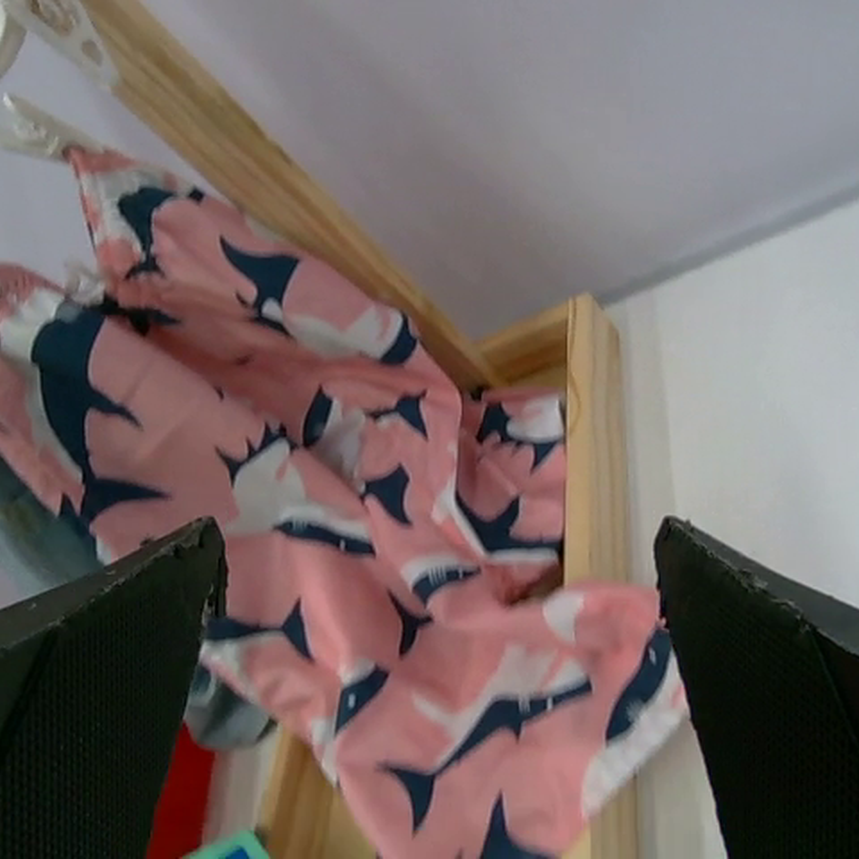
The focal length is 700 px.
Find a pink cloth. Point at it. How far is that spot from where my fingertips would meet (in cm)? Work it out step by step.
Where the fingertips would meet: at (437, 530), depth ≈ 14.9 cm
Pink cloth: at (233, 385), depth ≈ 45.2 cm
Forward = object depth - fingertip depth = 45.2 - 14.9 = 30.3 cm
Right of the fingertips ≈ -13.9 cm
Down from the fingertips ≈ -5.2 cm
Total distance = √(forward² + right² + down²) = √(30.3² + (-13.9)² + (-5.2)²) = 33.7 cm
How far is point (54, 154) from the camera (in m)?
0.363
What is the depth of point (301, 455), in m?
0.437
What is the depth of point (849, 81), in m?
0.433
